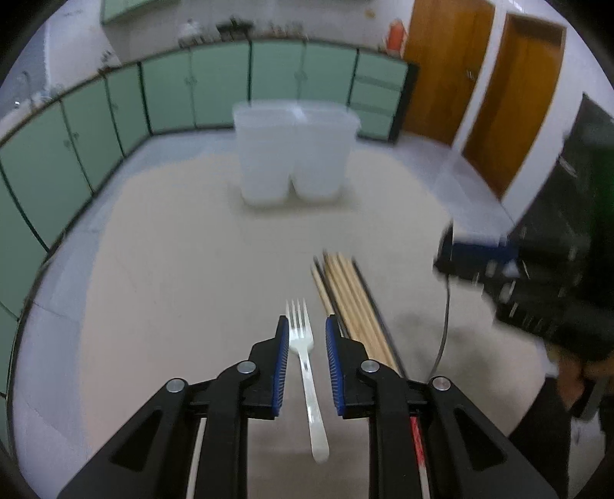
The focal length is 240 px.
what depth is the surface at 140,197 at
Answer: Depth: 29.1 centimetres.
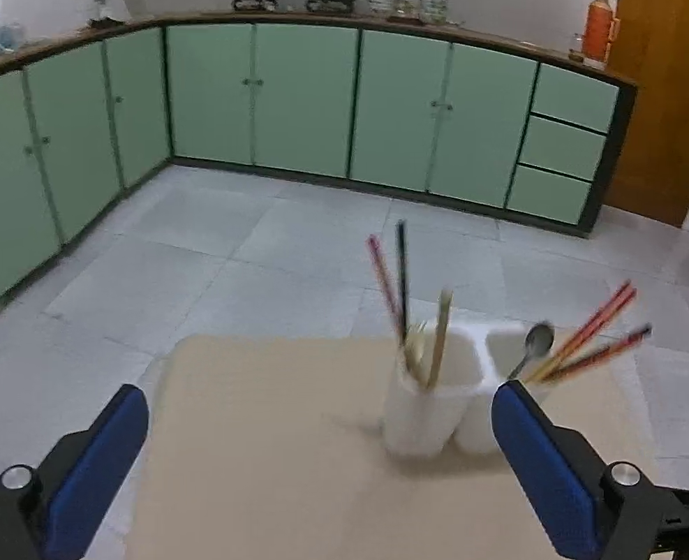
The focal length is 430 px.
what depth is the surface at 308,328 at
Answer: Depth: 125.0 centimetres.
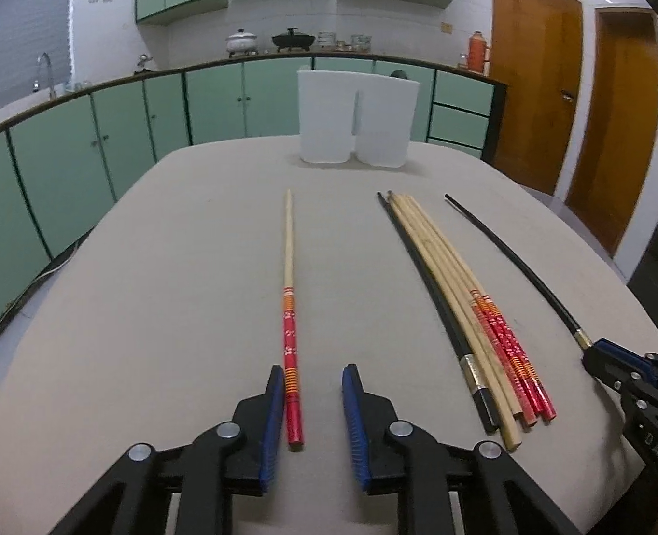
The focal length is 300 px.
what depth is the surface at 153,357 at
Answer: Depth: 12.7 centimetres.
